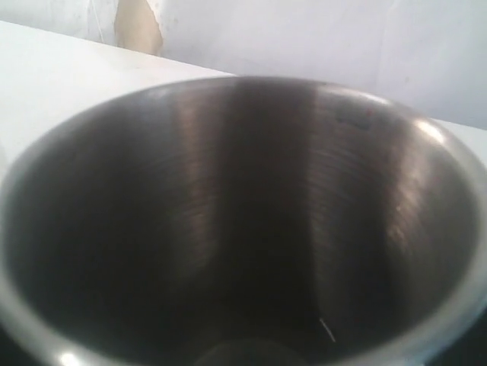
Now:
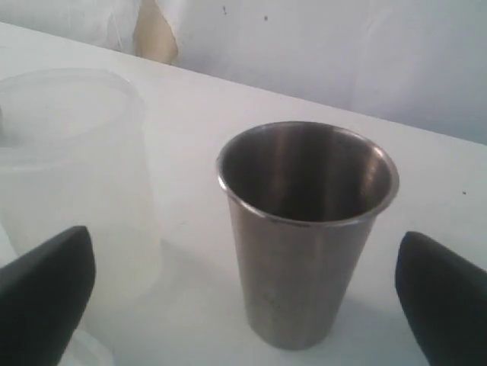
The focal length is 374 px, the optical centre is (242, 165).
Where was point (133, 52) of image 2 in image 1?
[114, 44]
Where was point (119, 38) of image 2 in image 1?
[100, 28]
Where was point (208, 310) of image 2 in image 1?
out of view
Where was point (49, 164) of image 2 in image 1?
out of view
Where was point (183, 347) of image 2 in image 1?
out of view
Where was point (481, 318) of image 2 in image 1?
on the gripper
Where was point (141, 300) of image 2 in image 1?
out of view
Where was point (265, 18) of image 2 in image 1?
out of view
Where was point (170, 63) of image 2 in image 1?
[155, 55]
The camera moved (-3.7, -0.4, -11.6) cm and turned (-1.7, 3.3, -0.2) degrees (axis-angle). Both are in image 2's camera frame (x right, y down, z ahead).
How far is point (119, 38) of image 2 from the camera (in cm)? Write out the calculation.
In image 1: (100, 28)
Lens distortion: small
Corrected for the turn = (100, 28) rotated by (1.7, -3.3, 0.2) degrees = (73, 11)
Shift in x = 73 - 119 = -46 px
Pixels from centre = 73 - 242 = -169 px
Depth = (focal length * move right - pixels from centre * move ahead) / shift = (374 * (-3.7) - (-169) * (-11.6)) / (-46) = (-1383.8 - 1960.4) / (-46) = -3344.2 / (-46) = 72.7 cm
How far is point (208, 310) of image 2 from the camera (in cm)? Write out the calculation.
In image 1: out of view, so can't triangulate
Depth by eye ≈ 26.1 cm
